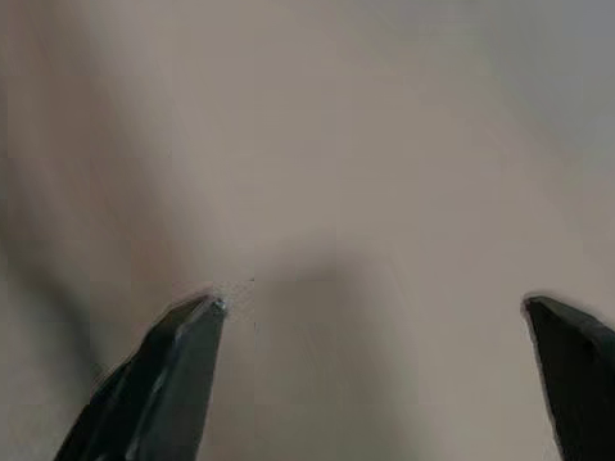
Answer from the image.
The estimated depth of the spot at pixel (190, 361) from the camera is 9cm.
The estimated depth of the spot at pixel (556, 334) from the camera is 9cm.
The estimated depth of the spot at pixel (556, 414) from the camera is 9cm.
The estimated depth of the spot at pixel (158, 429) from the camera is 8cm.
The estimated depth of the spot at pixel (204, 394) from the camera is 10cm.
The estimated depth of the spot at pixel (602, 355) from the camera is 8cm.
